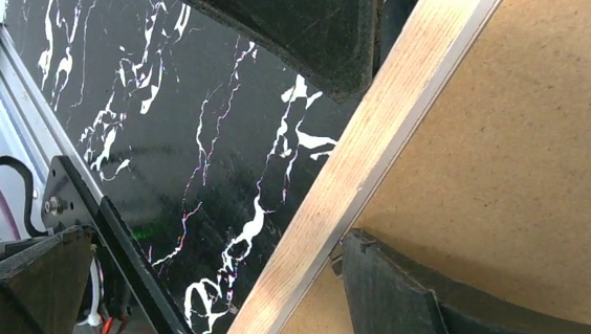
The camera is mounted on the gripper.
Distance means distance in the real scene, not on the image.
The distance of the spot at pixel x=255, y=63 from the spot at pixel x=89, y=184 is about 18.3 cm.
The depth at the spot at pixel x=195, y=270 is 23.1 cm.
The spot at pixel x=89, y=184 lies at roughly 31.1 cm from the camera.
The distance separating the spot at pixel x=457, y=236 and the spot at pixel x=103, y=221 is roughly 24.0 cm.
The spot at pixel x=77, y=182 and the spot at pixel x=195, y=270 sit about 14.4 cm from each other.
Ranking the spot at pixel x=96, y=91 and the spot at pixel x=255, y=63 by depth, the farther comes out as the spot at pixel x=96, y=91.
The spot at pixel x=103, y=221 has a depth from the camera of 29.6 cm.
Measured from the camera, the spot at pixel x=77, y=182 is 31.6 cm away.
